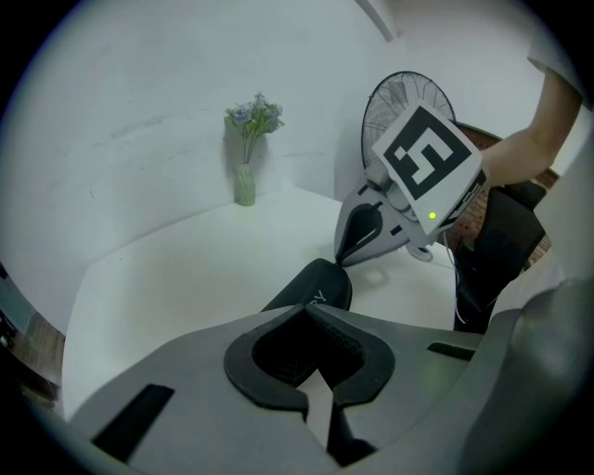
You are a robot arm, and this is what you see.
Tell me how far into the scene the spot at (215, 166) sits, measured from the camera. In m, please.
0.350 meters
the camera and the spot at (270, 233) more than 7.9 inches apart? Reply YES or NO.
YES
